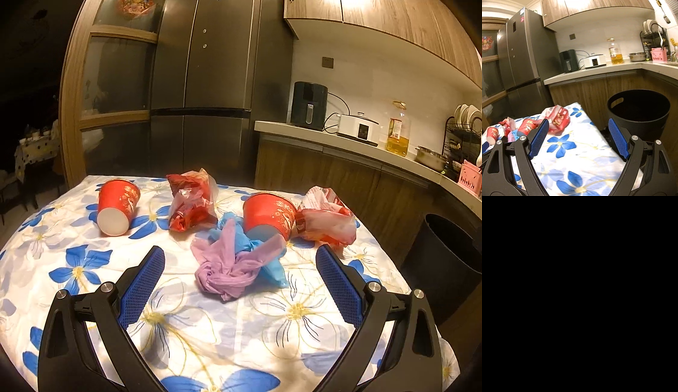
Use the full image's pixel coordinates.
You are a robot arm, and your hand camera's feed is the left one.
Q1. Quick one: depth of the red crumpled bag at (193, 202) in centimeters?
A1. Roughly 24.4 centimeters from the viewpoint.

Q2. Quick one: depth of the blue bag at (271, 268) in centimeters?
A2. Roughly 18.0 centimeters from the viewpoint.

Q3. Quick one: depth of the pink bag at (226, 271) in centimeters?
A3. Roughly 17.1 centimeters from the viewpoint.

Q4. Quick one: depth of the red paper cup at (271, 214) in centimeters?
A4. Roughly 23.5 centimeters from the viewpoint.

